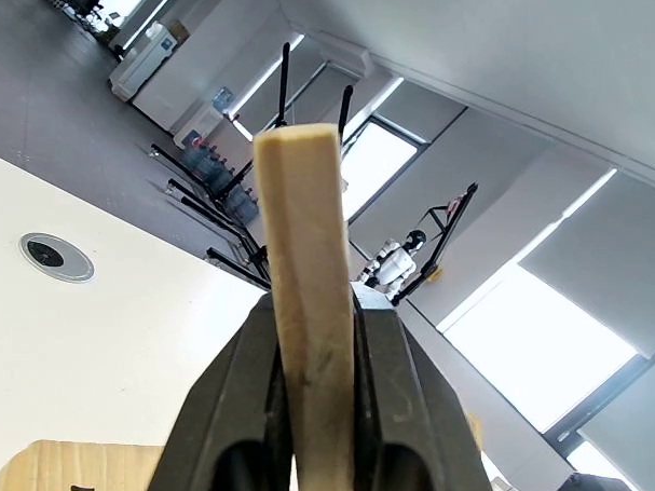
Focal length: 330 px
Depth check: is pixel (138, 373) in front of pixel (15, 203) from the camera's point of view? Yep.
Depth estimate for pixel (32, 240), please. It's about 288 mm away.
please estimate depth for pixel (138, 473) Roughly 171 mm.
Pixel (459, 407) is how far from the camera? Around 56 mm.
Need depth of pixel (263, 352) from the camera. About 62 mm.
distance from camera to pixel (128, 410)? I'd say 230 mm.
